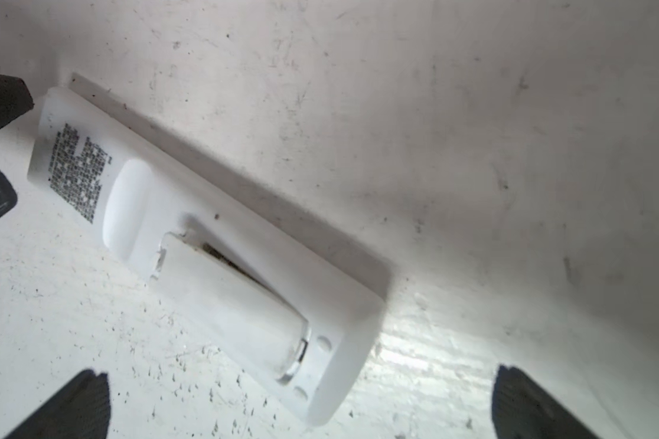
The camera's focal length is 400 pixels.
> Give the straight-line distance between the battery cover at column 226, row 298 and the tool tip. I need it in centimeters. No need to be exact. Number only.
6
